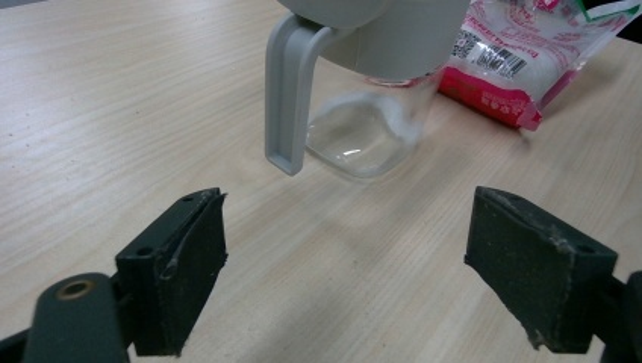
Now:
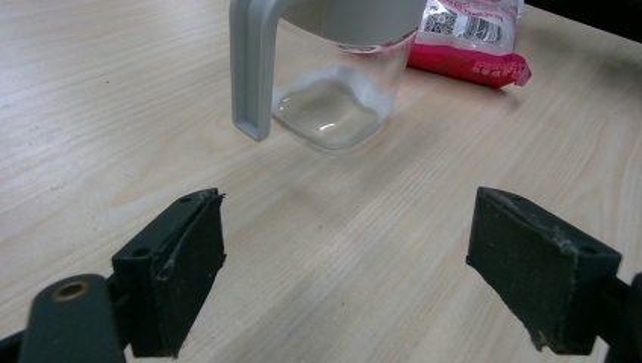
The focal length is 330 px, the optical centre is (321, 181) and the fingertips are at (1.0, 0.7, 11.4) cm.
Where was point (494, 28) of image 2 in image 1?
[512, 61]
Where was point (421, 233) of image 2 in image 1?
[459, 267]
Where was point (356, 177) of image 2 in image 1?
[388, 207]
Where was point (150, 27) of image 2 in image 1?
[176, 55]
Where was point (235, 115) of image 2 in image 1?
[267, 149]
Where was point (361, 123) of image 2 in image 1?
[389, 150]
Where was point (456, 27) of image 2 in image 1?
[472, 53]
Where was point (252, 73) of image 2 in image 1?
[287, 110]
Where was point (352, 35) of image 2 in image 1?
[385, 70]
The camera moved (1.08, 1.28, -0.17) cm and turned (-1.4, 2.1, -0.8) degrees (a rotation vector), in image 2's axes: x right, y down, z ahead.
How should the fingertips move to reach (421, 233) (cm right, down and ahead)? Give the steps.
Match in image 1: (459, 267)
Lens distortion: small
Without the rotation = (459, 267) rotated by (1.4, -2.1, 0.8) degrees = (443, 259)
Shift in y = 259 - 233 = 26 px
Pixels from centre = 259 - 181 = 78 px
Depth = (focal length * move down - pixels from centre * move ahead) / shift = (330 * 1.28 - 78 * (-0.17)) / 26 = (422.4 - (-13.26)) / 26 = 435.66 / 26 = 16.8 cm
Right of the camera = (x - centre x) * depth / focal length = (421 - 321) * 16.8 / 330 = 5.1 cm
Down from the camera = (y - centre y) * depth / focal length = (233 - 181) * 16.8 / 330 = 2.6 cm
From the fingertips = (right, down, depth) - fingertips = (5.1, 2.6, 16.8) - (1.0, 0.7, 11.4) = (4.1, 1.9, 5.4) cm
Is that point where the fingertips would close? no
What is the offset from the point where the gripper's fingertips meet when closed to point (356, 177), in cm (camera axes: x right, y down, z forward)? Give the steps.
Match in image 1: (388, 207)
Lens distortion: small
Without the rotation = (388, 207) rotated by (1.4, -2.1, 0.8) degrees = (375, 200)
Shift in y = 200 - 177 = 23 px
Pixels from centre = 200 - 181 = 19 px
Depth = (focal length * move down - pixels from centre * move ahead) / shift = (330 * 1.28 - 19 * (-0.17)) / 23 = (422.4 - (-3.23)) / 23 = 425.63 / 23 = 18.5 cm
Right of the camera = (x - centre x) * depth / focal length = (356 - 321) * 18.5 / 330 = 2.0 cm
Down from the camera = (y - centre y) * depth / focal length = (177 - 181) * 18.5 / 330 = -0.2 cm
From the fingertips = (right, down, depth) - fingertips = (2.0, -0.2, 18.5) - (1.0, 0.7, 11.4) = (1.0, -0.9, 7.1) cm
Is that point where the fingertips would close? no
